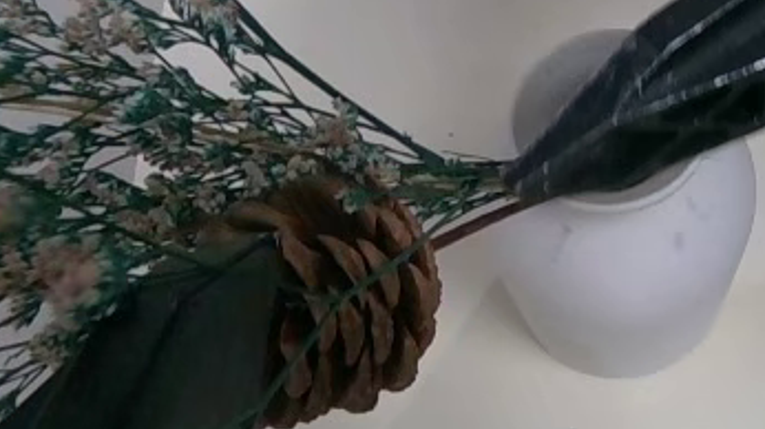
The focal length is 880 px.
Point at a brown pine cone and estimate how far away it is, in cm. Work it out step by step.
Position in the image: (354, 350)
Edges: (320, 179), (358, 412)
Span in pixels = sqrt((358 - 320)^2 + (412 - 179)^2) = 236 px
Actual span ≈ 3.5 cm
Distance from the camera = focal length * actual span / span in pixels = 880 * 3.5 / 236 = 13.1 cm
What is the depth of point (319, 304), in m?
0.118
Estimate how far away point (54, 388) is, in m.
0.066
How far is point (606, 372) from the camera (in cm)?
28.9
